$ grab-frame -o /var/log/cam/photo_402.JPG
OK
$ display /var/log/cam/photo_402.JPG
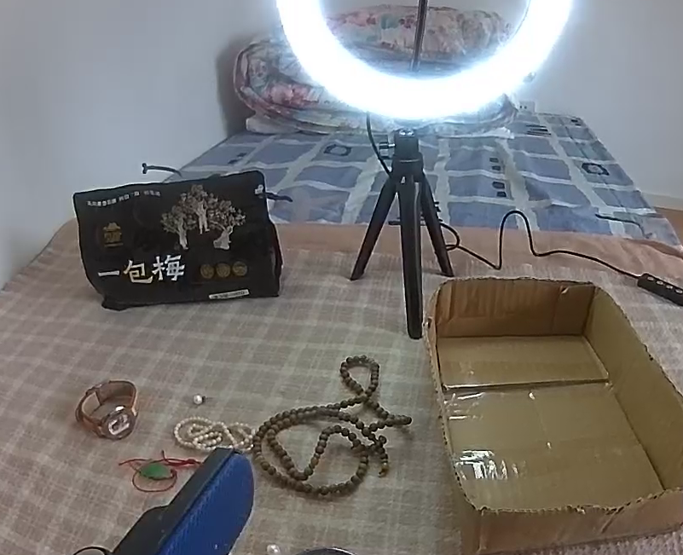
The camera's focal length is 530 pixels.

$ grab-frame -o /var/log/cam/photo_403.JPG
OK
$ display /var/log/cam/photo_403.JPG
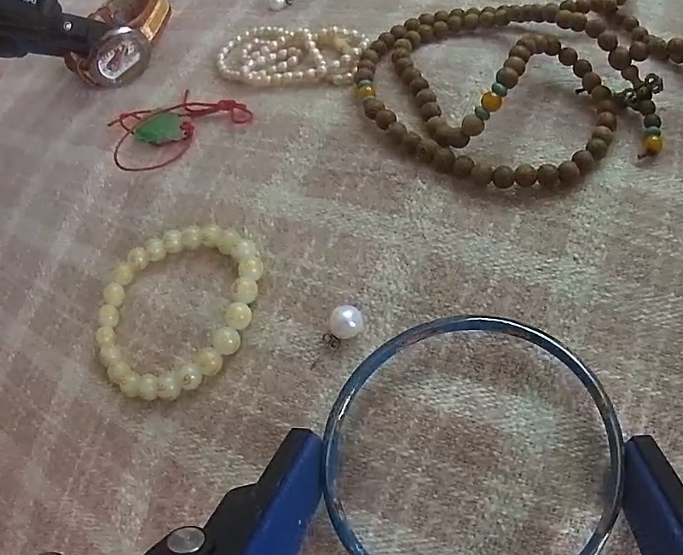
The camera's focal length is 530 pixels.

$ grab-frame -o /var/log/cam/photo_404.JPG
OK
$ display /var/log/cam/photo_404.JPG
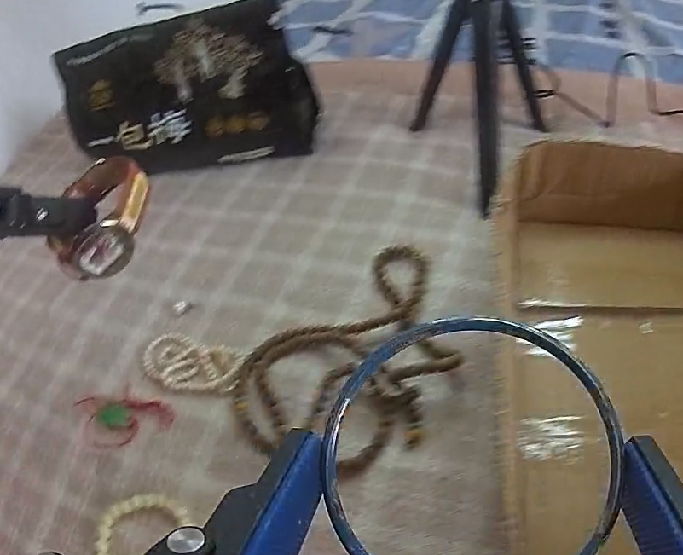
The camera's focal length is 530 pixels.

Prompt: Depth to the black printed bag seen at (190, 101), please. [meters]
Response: From the viewpoint of this photo, the black printed bag seen at (190, 101) is 0.425 m away.

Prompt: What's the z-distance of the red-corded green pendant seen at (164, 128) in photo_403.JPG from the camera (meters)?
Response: The depth of the red-corded green pendant seen at (164, 128) in photo_403.JPG is 0.200 m.

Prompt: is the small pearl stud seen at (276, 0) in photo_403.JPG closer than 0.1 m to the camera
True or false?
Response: false

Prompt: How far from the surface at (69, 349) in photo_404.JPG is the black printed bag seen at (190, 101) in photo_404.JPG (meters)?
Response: Between the black printed bag seen at (190, 101) in photo_404.JPG and the surface at (69, 349) in photo_404.JPG, the distance is 0.224 m.

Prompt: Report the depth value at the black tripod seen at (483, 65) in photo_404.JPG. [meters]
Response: The distance from the camera to the black tripod seen at (483, 65) in photo_404.JPG is 0.328 m.

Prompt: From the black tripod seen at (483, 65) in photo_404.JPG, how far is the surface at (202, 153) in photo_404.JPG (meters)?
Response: Between the black tripod seen at (483, 65) in photo_404.JPG and the surface at (202, 153) in photo_404.JPG, the distance is 0.255 m.

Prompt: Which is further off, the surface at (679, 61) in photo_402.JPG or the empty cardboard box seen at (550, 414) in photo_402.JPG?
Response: Ranking the surface at (679, 61) in photo_402.JPG and the empty cardboard box seen at (550, 414) in photo_402.JPG by depth, the farther comes out as the surface at (679, 61) in photo_402.JPG.

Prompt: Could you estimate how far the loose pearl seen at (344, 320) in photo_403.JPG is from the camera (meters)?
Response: The camera sees the loose pearl seen at (344, 320) in photo_403.JPG at a depth of 0.134 m.

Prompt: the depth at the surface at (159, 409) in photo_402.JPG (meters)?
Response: The distance between the lens and the surface at (159, 409) in photo_402.JPG is 0.443 m.

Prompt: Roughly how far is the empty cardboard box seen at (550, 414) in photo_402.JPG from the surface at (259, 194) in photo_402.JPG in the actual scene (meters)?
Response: The empty cardboard box seen at (550, 414) in photo_402.JPG and the surface at (259, 194) in photo_402.JPG are 0.361 m apart.

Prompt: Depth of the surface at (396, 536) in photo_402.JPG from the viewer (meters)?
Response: The surface at (396, 536) in photo_402.JPG has a depth from the camera of 0.317 m.

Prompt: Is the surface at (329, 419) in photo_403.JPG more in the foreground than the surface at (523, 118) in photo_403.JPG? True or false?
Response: true

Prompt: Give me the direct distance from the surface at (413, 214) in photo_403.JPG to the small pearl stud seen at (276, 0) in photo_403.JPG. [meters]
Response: Measured in 3D, the distance from the surface at (413, 214) in photo_403.JPG to the small pearl stud seen at (276, 0) in photo_403.JPG is 0.149 m.

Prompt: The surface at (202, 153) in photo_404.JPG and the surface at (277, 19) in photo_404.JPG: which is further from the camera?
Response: Comparing how far the surface at (202, 153) in photo_404.JPG and the surface at (277, 19) in photo_404.JPG are from the camera, the farther is the surface at (202, 153) in photo_404.JPG.

